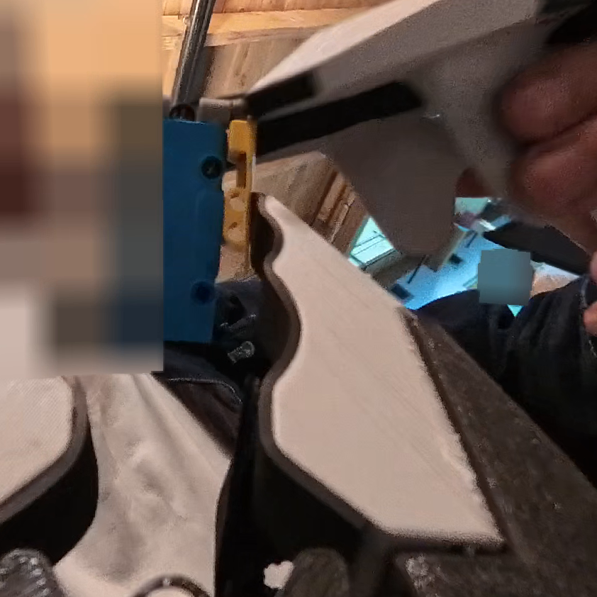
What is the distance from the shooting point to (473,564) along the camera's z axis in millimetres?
68

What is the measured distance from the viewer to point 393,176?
18.1cm

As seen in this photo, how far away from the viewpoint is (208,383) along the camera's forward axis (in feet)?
1.320

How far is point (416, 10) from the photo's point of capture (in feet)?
0.411

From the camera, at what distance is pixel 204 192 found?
14.0cm

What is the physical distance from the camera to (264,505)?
0.259ft

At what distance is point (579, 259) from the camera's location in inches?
47.91

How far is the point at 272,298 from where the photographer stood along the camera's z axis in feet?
0.340

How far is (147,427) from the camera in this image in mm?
378
